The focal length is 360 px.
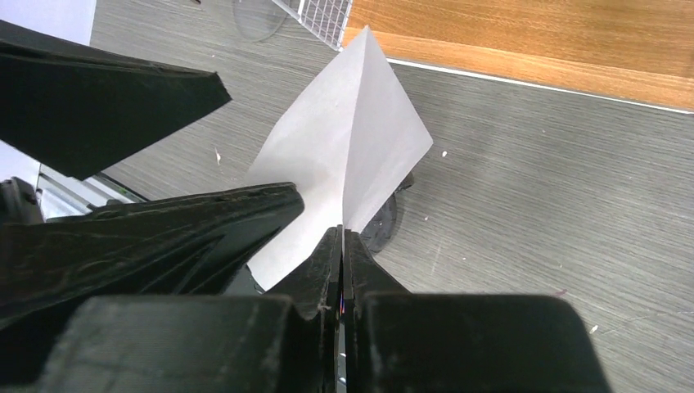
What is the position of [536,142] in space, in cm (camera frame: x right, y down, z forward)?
(15.6, -4.6, 29.4)

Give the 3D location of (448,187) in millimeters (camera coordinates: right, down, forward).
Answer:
(91, -9, 327)

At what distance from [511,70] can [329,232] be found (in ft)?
0.780

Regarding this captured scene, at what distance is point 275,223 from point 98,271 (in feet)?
0.208

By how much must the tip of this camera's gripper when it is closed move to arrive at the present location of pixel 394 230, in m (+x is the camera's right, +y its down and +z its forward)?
(0.048, 0.015, 0.195)

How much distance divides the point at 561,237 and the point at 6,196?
1.123 ft

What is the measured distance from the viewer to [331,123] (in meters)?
0.136

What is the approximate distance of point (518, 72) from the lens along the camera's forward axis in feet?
0.941

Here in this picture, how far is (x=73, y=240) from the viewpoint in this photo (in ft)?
0.249

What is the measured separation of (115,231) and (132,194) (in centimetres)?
51.4

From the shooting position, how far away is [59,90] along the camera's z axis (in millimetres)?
119

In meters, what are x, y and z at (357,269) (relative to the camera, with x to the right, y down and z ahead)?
(0.002, 0.020, 0.097)

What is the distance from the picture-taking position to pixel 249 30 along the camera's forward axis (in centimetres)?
41.8

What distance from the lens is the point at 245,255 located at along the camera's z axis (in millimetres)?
132

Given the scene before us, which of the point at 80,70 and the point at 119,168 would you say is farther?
the point at 119,168

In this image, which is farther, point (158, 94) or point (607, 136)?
point (607, 136)

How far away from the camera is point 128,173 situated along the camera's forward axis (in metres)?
0.524

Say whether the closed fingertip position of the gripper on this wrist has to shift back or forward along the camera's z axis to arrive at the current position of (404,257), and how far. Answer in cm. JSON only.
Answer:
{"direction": "forward", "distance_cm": 19.7}

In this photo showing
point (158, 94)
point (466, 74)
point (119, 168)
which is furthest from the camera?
point (119, 168)

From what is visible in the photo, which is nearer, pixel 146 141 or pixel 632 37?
pixel 146 141

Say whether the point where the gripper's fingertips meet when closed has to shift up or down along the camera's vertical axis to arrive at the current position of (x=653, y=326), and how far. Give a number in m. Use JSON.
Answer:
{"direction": "down", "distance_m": 0.080}

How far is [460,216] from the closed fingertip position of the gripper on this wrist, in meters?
0.202

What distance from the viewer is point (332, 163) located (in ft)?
0.455

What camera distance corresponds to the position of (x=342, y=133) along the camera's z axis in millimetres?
136

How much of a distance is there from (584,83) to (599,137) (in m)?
0.043

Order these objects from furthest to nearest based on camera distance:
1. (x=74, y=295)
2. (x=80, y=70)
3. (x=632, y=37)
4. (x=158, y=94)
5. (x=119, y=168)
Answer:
(x=119, y=168)
(x=632, y=37)
(x=158, y=94)
(x=80, y=70)
(x=74, y=295)

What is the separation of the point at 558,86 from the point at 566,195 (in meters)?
0.087
